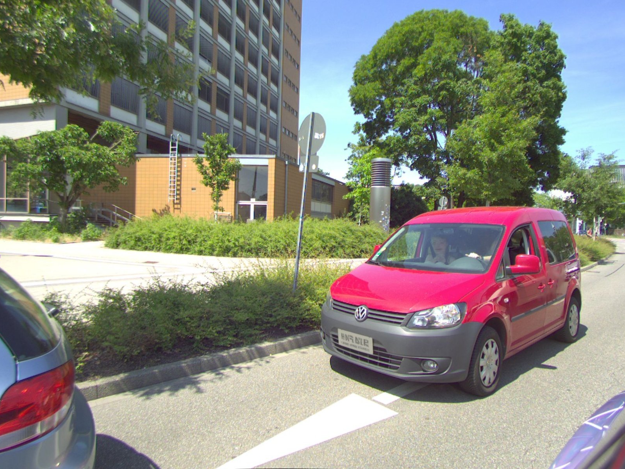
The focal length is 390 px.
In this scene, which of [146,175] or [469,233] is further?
[146,175]

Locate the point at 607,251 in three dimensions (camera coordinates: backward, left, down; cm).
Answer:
(-2349, -1684, 91)

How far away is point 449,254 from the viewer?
220 inches

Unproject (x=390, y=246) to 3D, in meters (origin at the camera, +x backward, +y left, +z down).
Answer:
(-5.15, -1.01, 0.14)

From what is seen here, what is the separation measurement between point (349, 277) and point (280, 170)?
19.5 metres

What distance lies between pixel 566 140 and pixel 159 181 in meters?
28.8

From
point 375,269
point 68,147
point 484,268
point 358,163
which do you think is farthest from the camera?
point 358,163

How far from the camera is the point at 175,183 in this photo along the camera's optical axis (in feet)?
76.9

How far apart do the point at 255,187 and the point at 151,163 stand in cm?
686

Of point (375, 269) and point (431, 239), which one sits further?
point (431, 239)

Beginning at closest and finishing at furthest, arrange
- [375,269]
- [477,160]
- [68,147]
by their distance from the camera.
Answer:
[375,269]
[477,160]
[68,147]

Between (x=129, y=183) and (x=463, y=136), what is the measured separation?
821 inches

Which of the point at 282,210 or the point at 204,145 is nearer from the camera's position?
the point at 204,145

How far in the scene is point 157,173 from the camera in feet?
78.6

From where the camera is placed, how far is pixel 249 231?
1545 centimetres

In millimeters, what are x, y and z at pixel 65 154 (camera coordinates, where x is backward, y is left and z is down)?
(-18531, 12348, -3837)

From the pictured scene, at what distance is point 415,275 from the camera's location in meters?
4.00

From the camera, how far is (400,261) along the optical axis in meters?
4.86

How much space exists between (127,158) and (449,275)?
19829 millimetres

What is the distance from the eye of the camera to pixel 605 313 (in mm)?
7443

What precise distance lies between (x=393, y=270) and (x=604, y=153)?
32.3m

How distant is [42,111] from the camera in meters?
4.29

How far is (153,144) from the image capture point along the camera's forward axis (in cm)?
3148
